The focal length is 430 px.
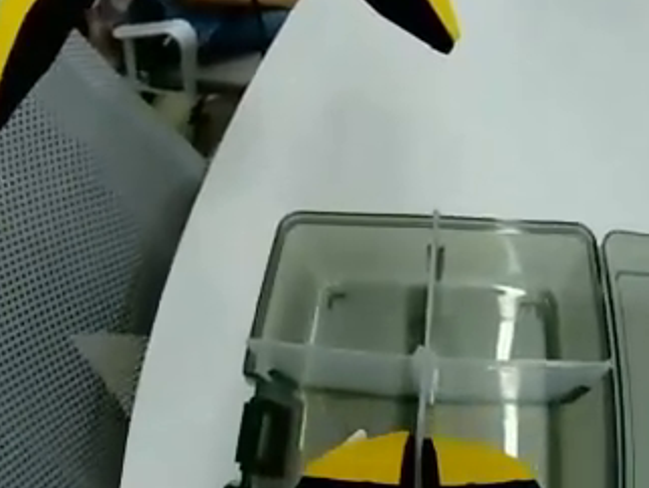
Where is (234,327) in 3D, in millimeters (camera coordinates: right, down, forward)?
(-42, 38, 191)

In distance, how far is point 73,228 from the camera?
19.3 cm

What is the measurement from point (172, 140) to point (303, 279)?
135 mm

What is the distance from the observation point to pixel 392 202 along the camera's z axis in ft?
0.684

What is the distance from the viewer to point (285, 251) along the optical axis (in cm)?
15.2

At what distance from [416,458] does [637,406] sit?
3.13 inches

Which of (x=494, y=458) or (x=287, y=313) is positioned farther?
(x=287, y=313)

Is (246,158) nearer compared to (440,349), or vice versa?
(440,349)

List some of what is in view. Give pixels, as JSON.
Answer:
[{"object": "clear divider", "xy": [434, 295]}]

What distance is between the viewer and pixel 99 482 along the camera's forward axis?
0.175 m

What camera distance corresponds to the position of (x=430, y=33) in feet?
0.406

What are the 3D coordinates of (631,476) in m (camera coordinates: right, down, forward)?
(0.094, 0.077, 0.095)

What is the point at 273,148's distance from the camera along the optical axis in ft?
0.816

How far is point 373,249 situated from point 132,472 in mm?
151

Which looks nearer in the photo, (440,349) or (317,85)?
(440,349)

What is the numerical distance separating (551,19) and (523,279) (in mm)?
257

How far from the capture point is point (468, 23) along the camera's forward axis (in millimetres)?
289

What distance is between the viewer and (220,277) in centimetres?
20.7
